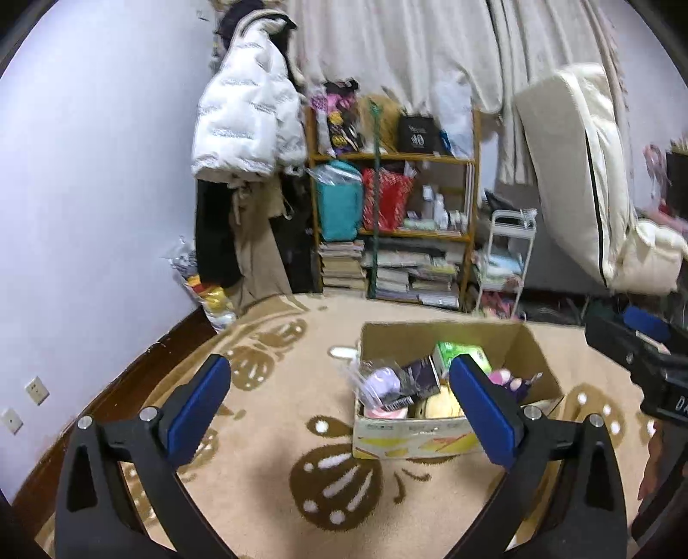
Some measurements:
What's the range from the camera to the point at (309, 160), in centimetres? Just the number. 99.6
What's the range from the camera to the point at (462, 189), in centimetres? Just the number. 112.8
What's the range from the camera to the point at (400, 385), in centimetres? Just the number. 25.3
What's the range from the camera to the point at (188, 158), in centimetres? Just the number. 100.1
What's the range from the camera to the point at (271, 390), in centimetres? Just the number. 37.6
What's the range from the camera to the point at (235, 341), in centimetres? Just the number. 48.9
